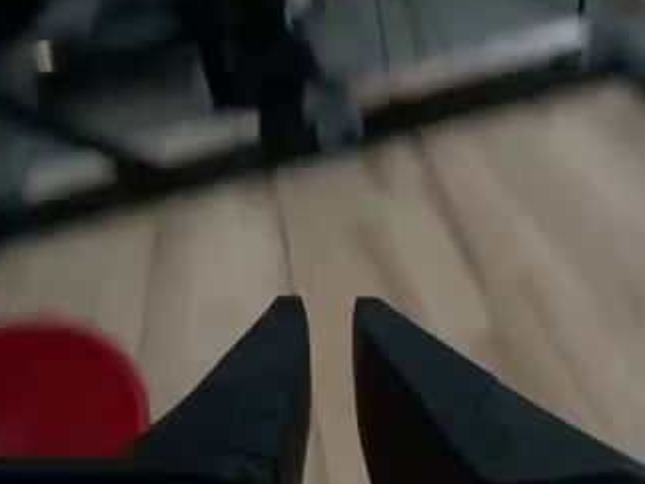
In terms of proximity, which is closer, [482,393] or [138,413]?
[482,393]

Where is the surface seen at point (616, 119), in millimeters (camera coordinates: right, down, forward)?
(285, -121, 654)

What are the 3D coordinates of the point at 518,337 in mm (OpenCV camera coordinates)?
(132, 64, 460)

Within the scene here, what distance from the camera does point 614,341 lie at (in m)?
0.44

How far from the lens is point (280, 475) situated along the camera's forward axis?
61mm

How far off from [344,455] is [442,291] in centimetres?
15.8

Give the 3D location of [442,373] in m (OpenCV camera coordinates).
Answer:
(0.014, 0.015, 0.079)

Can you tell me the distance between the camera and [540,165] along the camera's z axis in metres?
0.62

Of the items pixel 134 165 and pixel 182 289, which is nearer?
pixel 182 289

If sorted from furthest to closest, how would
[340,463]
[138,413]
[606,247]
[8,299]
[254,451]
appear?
[8,299] → [606,247] → [340,463] → [138,413] → [254,451]

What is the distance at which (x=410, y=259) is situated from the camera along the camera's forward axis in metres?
0.55

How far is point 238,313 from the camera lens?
0.54 m

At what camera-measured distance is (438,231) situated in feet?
1.88

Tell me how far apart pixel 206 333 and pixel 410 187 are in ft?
0.80

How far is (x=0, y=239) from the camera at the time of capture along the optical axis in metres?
0.72

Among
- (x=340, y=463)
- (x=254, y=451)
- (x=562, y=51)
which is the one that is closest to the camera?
(x=254, y=451)

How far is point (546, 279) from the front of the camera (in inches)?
19.62

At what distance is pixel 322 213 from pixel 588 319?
0.27 metres

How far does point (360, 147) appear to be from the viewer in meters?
0.72

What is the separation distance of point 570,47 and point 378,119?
250 millimetres

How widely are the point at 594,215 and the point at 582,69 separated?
0.845 ft

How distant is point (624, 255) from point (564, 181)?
10.9 cm

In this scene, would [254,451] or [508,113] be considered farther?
[508,113]
